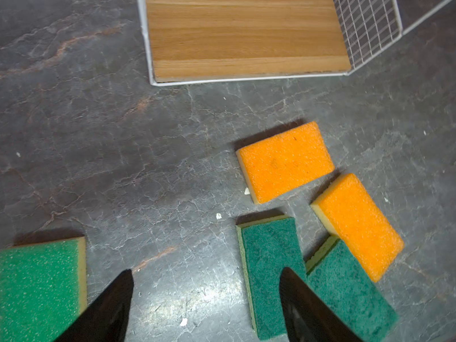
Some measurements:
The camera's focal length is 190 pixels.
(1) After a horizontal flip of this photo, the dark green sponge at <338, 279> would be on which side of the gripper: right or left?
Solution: left
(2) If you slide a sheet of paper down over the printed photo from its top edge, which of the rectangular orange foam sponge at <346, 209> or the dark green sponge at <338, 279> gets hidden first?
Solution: the rectangular orange foam sponge
